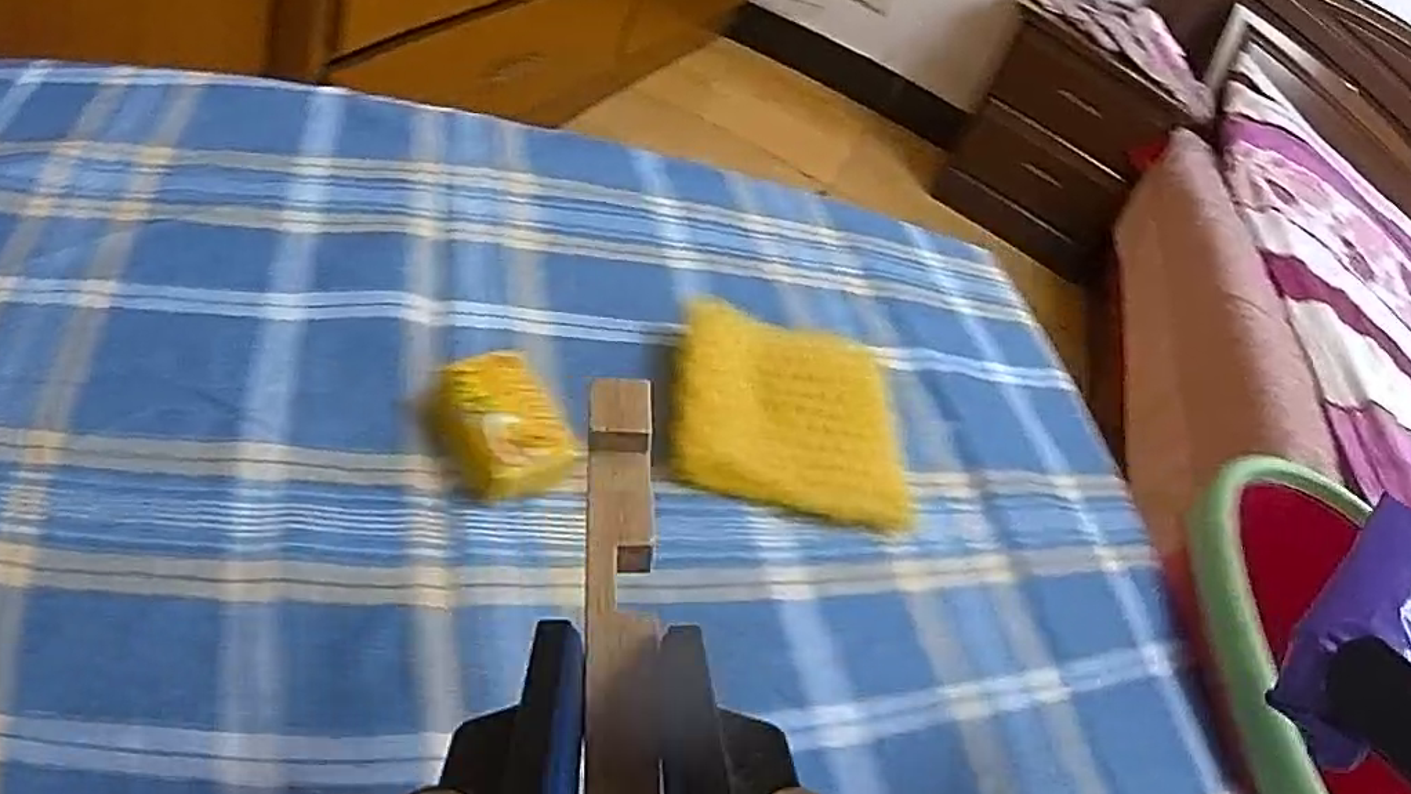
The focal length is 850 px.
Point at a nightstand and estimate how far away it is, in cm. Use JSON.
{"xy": [1069, 126], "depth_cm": 157.6}
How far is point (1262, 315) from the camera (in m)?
0.922
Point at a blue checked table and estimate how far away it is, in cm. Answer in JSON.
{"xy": [89, 402], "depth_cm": 21.0}
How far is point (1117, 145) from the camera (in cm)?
154.6
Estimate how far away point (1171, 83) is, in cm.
145.6
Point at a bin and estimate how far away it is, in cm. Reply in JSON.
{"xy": [1228, 609], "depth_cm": 26.5}
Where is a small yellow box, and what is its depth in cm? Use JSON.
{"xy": [503, 430], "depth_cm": 23.1}
